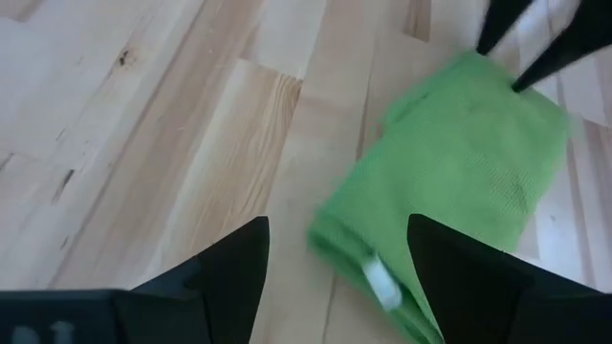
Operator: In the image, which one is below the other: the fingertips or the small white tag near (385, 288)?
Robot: The small white tag near (385, 288) appears below the fingertips in the image.
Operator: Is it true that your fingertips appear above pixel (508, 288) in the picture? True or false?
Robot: True.
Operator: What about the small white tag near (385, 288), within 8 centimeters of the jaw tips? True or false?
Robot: true
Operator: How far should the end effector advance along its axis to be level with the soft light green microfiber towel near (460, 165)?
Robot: Estimated 3.4 inches.
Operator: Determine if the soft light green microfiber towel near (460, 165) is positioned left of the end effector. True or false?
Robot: false
